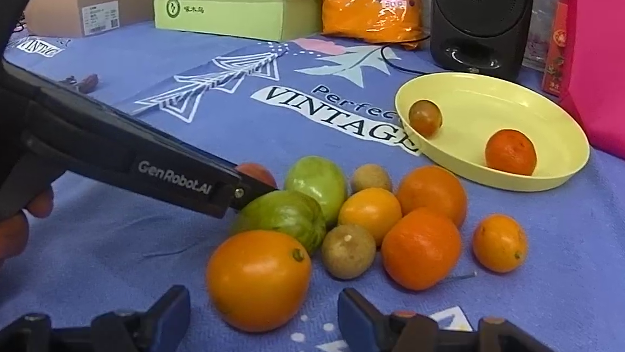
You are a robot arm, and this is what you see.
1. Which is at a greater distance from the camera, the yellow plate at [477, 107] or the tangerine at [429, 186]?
yellow plate
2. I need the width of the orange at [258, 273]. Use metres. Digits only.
0.041
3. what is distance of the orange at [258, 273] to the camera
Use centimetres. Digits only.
15.2
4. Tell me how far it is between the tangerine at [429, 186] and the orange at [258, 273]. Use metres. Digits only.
0.115
